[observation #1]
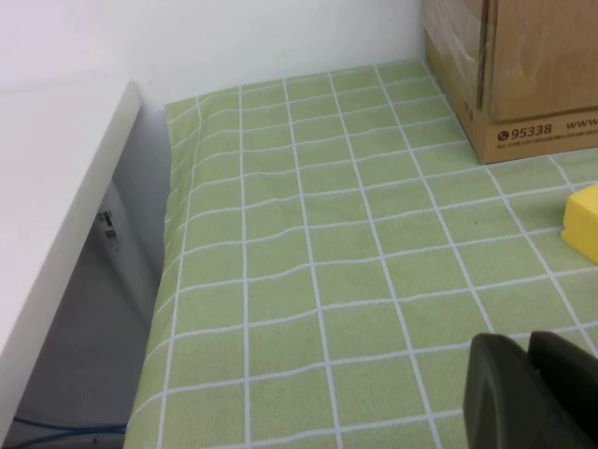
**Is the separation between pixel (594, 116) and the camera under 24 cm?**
no

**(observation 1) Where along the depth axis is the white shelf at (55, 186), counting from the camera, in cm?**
The white shelf at (55, 186) sits about 48.1 cm away.

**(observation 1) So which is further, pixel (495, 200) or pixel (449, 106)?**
I think pixel (449, 106).

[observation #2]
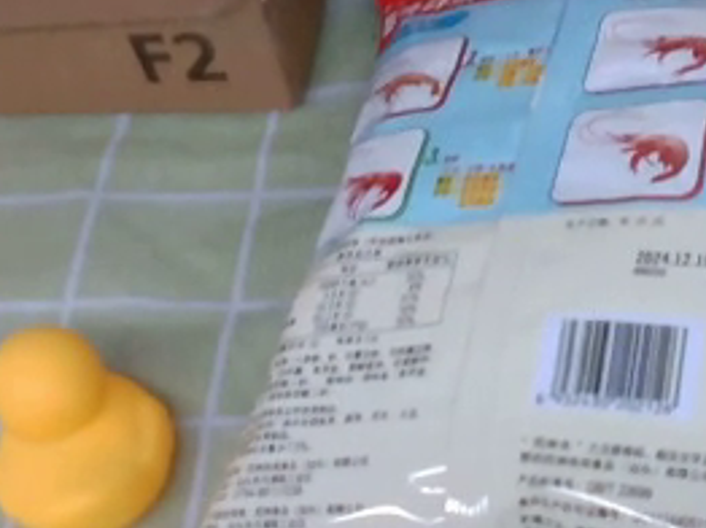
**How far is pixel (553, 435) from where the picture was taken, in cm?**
That's 33.7 cm.

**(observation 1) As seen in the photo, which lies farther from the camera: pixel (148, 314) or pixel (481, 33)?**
It would be pixel (148, 314).

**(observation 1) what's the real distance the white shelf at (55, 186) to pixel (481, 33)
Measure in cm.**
They're about 35.5 cm apart.

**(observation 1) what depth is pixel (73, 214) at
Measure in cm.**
Maybe 45.8 cm.

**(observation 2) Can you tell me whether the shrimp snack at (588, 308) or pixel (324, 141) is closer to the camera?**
The shrimp snack at (588, 308) is in front.

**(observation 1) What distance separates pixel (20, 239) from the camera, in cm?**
About 43.1 cm.

